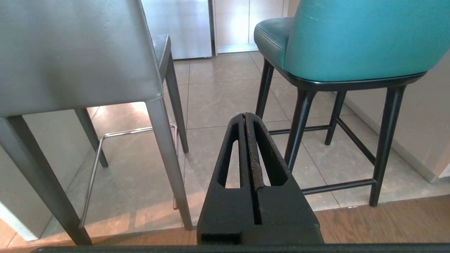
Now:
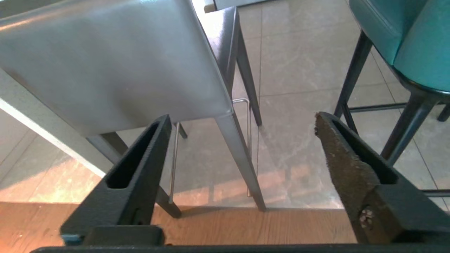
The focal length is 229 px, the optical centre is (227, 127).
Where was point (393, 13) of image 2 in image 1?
[279, 37]
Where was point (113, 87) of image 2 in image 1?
[42, 55]
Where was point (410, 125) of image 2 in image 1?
[300, 116]
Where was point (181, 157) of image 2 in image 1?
[98, 186]
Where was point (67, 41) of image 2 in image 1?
out of view
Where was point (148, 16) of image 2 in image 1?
out of view
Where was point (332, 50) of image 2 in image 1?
[248, 96]
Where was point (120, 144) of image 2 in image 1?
[29, 139]
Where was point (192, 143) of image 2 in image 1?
[114, 172]
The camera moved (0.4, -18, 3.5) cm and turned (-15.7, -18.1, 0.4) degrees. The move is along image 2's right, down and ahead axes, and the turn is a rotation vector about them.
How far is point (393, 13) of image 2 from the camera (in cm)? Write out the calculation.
In image 1: (279, 37)
Lens distortion: small
Corrected for the turn = (279, 37) rotated by (15.7, 18.1, -0.4) degrees = (382, -70)
Disparity in y = -70 - 13 = -83 px
Pixels from centre = -70 - 127 = -197 px
Depth = (focal length · move down - pixels from centre · move ahead) / disparity = (229 · (-18) - (-197) · 3.5) / (-83) = (-4122 - (-689.5)) / (-83) = -3432.5 / (-83) = 41.4 cm
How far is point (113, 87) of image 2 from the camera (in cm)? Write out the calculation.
In image 1: (42, 55)
Lens distortion: small
Corrected for the turn = (42, 55) rotated by (15.7, 18.1, -0.4) degrees = (126, 0)
Disparity in y = 0 - 87 = -87 px
Pixels from centre = 0 - 127 = -127 px
Depth = (focal length · move down - pixels from centre · move ahead) / disparity = (229 · (-18) - (-127) · 3.5) / (-87) = (-4122 - (-444.5)) / (-87) = -3677.5 / (-87) = 42.3 cm
